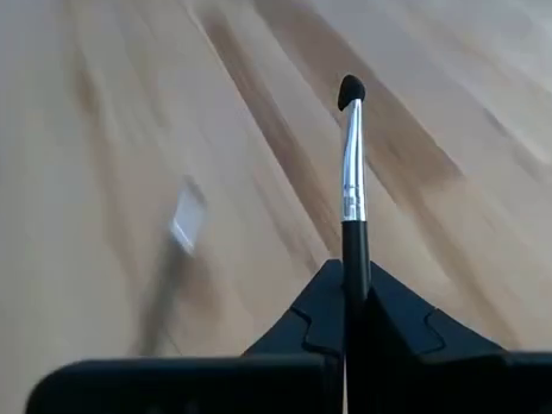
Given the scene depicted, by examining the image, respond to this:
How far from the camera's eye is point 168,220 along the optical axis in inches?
8.19

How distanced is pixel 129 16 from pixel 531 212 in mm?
313

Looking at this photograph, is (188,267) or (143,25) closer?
(188,267)

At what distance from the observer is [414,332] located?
0.064 m

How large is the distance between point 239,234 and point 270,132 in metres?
0.069

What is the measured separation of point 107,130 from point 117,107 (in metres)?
0.019

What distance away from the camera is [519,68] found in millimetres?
239

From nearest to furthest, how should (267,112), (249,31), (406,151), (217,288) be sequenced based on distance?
(217,288) → (406,151) → (267,112) → (249,31)

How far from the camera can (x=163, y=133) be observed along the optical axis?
0.241 meters

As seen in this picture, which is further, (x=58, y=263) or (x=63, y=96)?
(x=63, y=96)

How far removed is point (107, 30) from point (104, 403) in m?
0.326

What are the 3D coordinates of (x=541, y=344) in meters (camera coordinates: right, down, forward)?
(0.112, 0.058, 0.151)

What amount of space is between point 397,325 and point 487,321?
12.0 cm

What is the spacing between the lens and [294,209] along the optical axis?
202mm

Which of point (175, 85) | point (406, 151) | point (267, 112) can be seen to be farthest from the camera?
point (175, 85)

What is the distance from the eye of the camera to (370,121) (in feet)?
0.749

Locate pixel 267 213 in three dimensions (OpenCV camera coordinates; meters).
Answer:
(-0.004, 0.003, 0.203)

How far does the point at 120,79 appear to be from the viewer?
27.3cm

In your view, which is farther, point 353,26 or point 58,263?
point 353,26

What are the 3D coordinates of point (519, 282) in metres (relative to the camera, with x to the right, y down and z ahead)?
(0.112, 0.035, 0.166)

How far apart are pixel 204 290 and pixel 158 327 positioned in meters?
0.025

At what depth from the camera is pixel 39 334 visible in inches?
7.22

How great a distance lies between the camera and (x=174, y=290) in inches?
7.35
